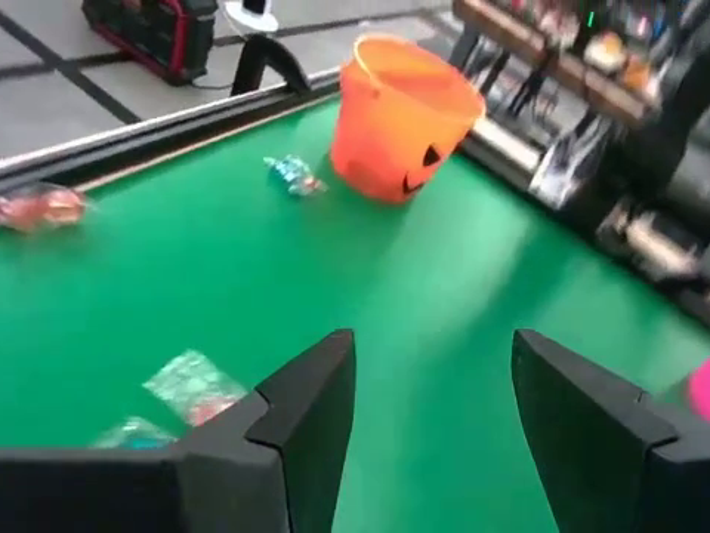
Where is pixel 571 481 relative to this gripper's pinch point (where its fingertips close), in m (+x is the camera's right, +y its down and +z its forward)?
(0.016, 0.016, -0.033)

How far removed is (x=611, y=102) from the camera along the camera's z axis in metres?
1.383

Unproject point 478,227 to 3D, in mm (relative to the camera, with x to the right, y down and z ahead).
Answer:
(144, -45, 546)

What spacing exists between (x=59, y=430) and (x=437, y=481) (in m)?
0.217

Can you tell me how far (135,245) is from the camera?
1.151ft

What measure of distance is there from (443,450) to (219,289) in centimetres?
19.4

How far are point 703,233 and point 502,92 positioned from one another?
145.8cm

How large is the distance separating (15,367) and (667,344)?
60.5cm

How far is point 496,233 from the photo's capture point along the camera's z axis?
21.64 inches

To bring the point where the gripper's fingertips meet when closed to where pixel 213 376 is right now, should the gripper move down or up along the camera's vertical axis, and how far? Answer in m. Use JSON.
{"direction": "down", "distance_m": 0.048}

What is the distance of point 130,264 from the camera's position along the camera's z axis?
1.110 ft

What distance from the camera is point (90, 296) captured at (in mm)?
311

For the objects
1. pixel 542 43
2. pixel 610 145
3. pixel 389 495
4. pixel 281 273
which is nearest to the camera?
pixel 389 495

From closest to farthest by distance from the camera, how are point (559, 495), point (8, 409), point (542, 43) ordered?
point (559, 495)
point (8, 409)
point (542, 43)

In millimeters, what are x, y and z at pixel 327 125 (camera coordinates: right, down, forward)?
(-31, -166, 569)

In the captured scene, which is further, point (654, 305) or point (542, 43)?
point (542, 43)

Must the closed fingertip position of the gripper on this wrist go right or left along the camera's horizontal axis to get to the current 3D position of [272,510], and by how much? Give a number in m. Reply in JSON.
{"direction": "left", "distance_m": 0.029}

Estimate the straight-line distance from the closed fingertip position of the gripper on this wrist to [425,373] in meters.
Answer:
0.269

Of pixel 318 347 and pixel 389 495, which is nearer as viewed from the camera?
pixel 318 347

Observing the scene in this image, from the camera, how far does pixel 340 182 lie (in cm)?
49.9

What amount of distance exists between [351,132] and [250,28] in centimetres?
262.1

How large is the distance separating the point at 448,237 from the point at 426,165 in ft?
0.269

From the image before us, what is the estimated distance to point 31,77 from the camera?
1756 millimetres

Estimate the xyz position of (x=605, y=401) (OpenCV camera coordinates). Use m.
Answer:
(0.037, 0.020, 0.068)

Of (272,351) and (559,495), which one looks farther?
(272,351)

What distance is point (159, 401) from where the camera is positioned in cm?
28.1

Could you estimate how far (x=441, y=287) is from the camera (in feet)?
1.463
